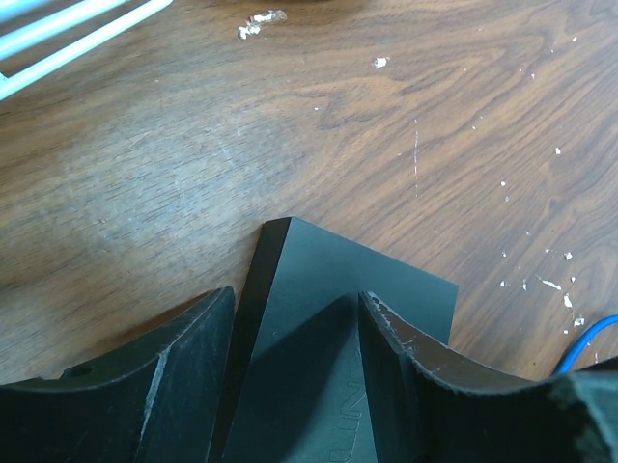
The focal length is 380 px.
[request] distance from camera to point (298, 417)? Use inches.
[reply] 5.3 in
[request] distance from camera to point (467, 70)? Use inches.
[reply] 9.5 in
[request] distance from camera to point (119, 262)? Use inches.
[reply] 5.2 in
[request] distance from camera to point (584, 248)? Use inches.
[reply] 12.1 in
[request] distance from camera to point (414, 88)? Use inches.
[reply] 8.4 in
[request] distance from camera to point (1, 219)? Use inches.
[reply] 4.6 in
